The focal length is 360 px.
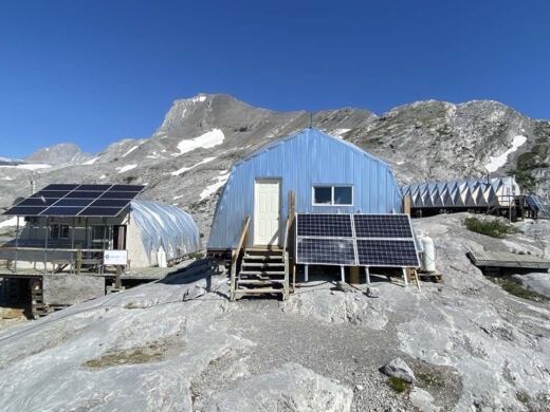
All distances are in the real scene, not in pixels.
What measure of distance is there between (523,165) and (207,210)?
59.4 meters

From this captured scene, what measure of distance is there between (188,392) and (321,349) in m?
3.80

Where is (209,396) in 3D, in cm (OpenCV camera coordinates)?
(-144, 425, 818)

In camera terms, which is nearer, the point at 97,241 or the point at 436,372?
the point at 436,372

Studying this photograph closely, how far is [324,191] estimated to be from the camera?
16.6 meters

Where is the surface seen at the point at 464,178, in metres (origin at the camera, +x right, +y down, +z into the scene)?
(36.51, -5.37, 68.65)

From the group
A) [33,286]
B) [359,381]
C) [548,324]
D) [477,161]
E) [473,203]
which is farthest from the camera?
[477,161]

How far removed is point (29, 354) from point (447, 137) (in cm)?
8300

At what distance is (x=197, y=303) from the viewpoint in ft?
43.6

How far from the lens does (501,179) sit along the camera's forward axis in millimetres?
46752

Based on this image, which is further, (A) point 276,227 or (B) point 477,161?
(B) point 477,161

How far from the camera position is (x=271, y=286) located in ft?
46.5

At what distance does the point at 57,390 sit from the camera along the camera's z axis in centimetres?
865

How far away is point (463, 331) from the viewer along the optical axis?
10.9 m

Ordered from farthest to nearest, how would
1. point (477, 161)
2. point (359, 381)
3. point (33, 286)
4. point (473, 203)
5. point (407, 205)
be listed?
point (477, 161) → point (473, 203) → point (33, 286) → point (407, 205) → point (359, 381)

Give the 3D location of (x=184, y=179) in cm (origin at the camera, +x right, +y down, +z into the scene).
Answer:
(-1849, -555, 7517)

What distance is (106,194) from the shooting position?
79.0ft

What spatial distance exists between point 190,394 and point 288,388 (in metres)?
2.18

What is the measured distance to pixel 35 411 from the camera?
8.04 metres

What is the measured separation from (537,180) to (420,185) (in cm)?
2726

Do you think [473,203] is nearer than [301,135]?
No

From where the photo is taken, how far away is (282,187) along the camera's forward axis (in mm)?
16503

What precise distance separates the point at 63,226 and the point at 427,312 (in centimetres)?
2301
